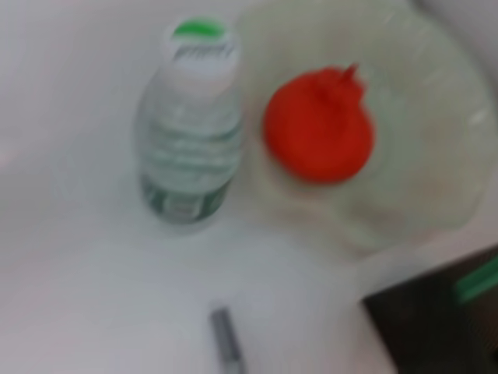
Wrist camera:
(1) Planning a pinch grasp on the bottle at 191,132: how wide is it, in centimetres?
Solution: approximately 5.5 cm
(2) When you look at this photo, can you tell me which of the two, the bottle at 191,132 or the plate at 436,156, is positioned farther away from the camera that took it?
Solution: the plate
